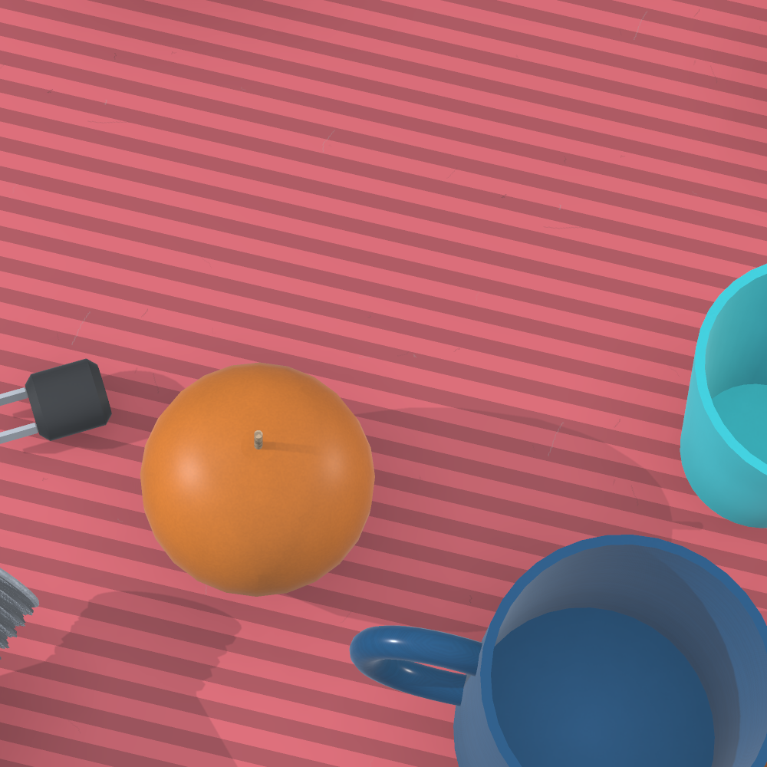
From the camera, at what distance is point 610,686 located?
0.63 m

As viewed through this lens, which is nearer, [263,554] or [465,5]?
[263,554]

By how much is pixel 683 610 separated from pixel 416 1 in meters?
0.25

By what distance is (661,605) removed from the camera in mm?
615

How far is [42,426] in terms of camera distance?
638 millimetres

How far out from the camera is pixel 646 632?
637 millimetres

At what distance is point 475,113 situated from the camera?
2.309 feet

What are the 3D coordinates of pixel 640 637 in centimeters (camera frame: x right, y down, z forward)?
(8.3, 8.2, 63.7)

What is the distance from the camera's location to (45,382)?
63.9 centimetres

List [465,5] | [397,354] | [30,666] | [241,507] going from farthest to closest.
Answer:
[465,5] > [397,354] > [30,666] > [241,507]

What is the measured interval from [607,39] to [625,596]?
214 millimetres

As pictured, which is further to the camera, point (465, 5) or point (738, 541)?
point (465, 5)

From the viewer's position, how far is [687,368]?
67.5cm

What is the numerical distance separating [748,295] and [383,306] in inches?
5.11

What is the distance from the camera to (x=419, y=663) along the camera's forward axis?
2.003 feet

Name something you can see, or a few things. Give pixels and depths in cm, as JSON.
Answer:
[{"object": "charger", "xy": [61, 401], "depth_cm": 63.7}]

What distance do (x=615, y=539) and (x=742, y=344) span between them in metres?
0.10

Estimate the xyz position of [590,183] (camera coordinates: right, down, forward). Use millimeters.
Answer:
(73, -70, 697)
